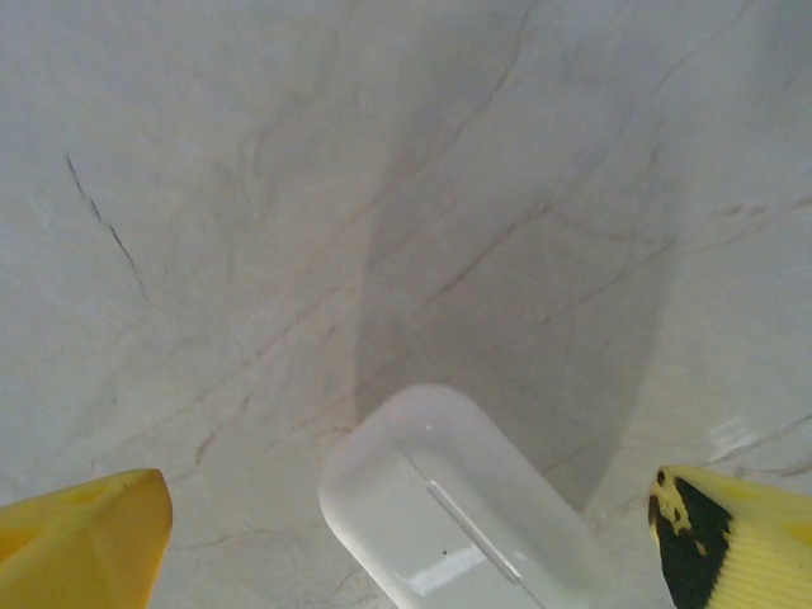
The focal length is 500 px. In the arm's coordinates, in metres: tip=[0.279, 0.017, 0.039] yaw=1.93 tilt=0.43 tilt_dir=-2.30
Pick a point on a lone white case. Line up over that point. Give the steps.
Lone white case: at (444, 508)
Where the gripper would land: (432, 442)
Offset right in the image ≈ 0.004 m
Offset up in the image ≈ -0.016 m
Image right, in the arm's axes = (cos(yaw), sin(yaw)) = (cos(1.93), sin(1.93)) = (-0.352, 0.936)
Image up, in the arm's axes = (-sin(yaw), cos(yaw)) = (-0.936, -0.352)
Move = offset right * image right + offset up * image up = 0.004 * (-0.352, 0.936) + (-0.016) * (-0.936, -0.352) = (0.014, 0.009) m
New position = tip + move = (0.279, 0.017) + (0.014, 0.009) = (0.293, 0.026) m
Length of the move = sqrt(0.014^2 + 0.009^2) = 0.017 m
Lined up already (within 0.02 m)? 0.017 < 0.02, so yes
